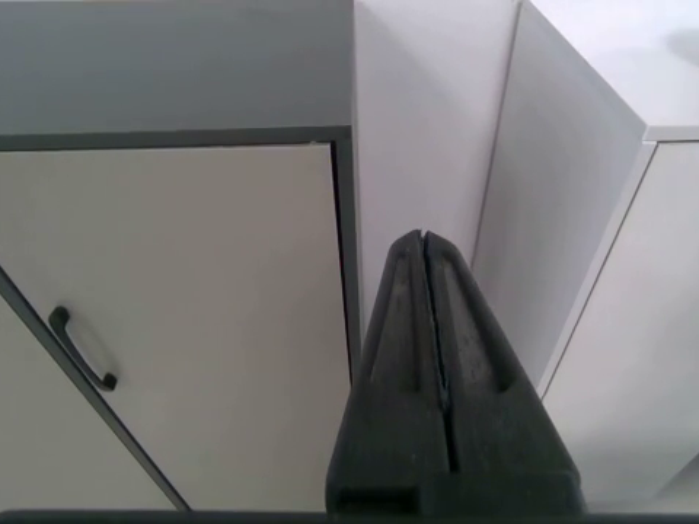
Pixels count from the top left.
Which is farther from the spot the photo was taken from, the door seen at (x=197, y=291) or the spot at pixel (x=56, y=181)?
The door seen at (x=197, y=291).

Please report the distance between the lens and the dark-topped cabinet seen at (x=139, y=73). Round it.
About 0.32 m.

Taking depth into account, what's the distance between the dark-topped cabinet seen at (x=139, y=73) and the door seen at (x=197, y=291)? Round it.
About 0.15 m.

Work out how far the spot at pixel (x=305, y=63) is from the camera's viewpoint. Round it.
About 0.32 m.

how far the spot at pixel (x=305, y=63) from the spot at pixel (x=175, y=92)
Round it.
About 0.08 m.

Of the two, the spot at pixel (x=319, y=392) and the spot at pixel (x=408, y=130), which one is farther back?
The spot at pixel (x=408, y=130).

distance camera the spot at pixel (x=236, y=83)
Round it.
About 0.30 m.

